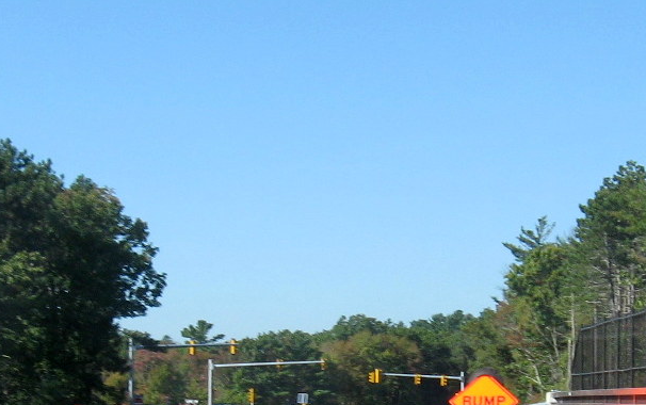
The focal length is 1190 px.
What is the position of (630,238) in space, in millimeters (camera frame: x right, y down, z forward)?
(20513, 2419, 80282)

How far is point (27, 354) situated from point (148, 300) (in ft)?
23.4

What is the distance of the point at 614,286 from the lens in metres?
76.7

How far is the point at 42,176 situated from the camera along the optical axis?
53638 mm

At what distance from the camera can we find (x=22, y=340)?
1976 inches

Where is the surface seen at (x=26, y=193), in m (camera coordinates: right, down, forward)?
(-12.94, -0.40, 51.43)

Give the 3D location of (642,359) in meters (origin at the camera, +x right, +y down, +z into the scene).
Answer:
(7.04, 3.48, 26.42)

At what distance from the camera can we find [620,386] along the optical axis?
2846 cm

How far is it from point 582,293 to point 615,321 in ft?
168

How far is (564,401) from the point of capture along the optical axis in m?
33.0

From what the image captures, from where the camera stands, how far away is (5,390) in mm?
52747

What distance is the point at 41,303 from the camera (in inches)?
1968

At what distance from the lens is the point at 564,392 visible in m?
34.0

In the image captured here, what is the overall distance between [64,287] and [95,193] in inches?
304

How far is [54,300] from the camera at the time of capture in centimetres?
5251

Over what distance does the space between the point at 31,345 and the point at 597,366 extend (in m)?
28.2
